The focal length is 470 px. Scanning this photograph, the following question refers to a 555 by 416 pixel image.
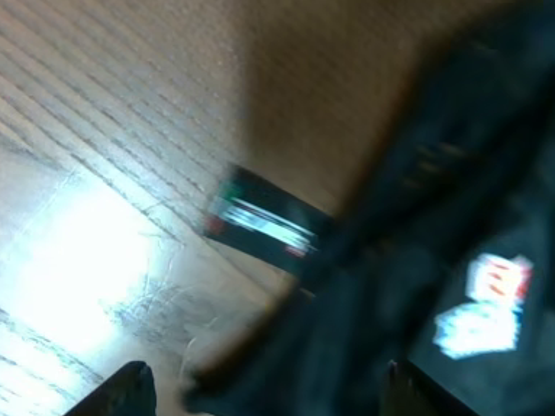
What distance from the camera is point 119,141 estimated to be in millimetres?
182

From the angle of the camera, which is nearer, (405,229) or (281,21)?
(281,21)

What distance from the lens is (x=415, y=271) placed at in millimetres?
206

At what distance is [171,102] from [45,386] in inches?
5.36

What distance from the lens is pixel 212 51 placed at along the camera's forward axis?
179 millimetres

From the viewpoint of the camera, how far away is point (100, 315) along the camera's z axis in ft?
0.649

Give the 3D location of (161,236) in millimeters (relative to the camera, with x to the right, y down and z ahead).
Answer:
(-48, 12, 193)

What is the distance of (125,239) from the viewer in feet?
0.628

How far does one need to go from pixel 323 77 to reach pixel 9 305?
6.26 inches

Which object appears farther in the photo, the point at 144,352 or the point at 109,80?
the point at 144,352

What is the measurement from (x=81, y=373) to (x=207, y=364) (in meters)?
0.055

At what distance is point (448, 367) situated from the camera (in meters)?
0.216

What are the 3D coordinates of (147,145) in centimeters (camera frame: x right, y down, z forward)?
(-5.1, -2.4, 18.4)

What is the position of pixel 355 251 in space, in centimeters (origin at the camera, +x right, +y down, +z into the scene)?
(3.4, 1.9, 20.4)

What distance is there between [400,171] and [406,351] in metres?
0.082

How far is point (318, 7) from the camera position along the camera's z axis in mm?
179

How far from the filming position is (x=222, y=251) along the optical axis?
198mm

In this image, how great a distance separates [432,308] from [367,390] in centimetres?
4.8

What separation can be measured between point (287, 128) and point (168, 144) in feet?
0.155

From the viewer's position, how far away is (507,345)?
219 millimetres
